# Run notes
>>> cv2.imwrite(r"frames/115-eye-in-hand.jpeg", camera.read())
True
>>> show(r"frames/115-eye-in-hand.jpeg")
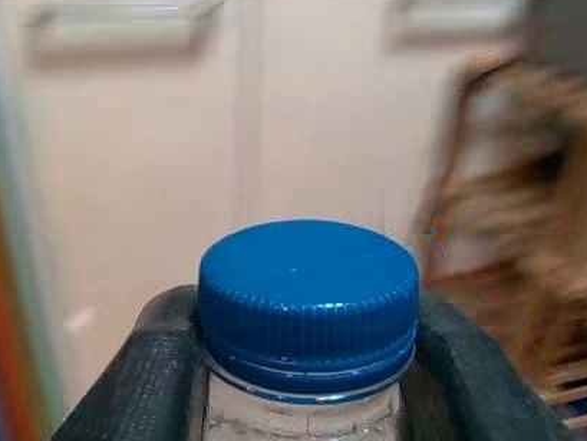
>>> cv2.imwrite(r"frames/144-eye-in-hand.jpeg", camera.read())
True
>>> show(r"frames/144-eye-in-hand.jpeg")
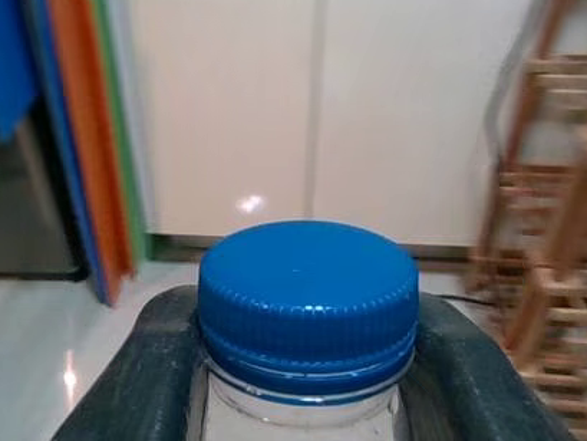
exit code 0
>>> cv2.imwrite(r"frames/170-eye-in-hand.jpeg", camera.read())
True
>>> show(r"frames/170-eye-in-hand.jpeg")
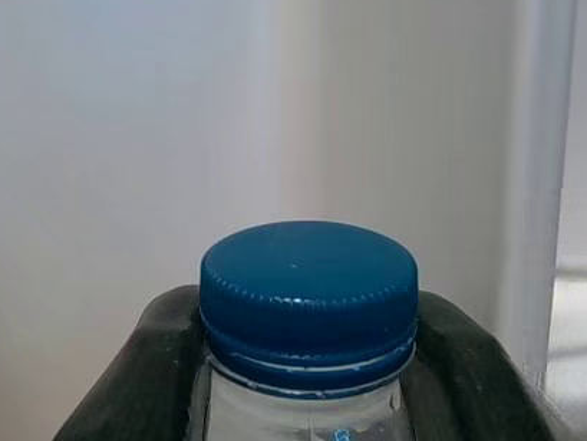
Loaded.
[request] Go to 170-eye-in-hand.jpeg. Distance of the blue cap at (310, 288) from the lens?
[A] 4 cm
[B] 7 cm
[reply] B
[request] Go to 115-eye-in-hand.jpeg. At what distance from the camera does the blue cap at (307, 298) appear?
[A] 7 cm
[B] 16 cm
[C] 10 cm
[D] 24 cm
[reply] A
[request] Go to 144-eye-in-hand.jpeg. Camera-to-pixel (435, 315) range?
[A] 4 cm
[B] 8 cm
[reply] B
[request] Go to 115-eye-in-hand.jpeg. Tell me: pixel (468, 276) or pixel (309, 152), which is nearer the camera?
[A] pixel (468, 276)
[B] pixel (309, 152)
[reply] B
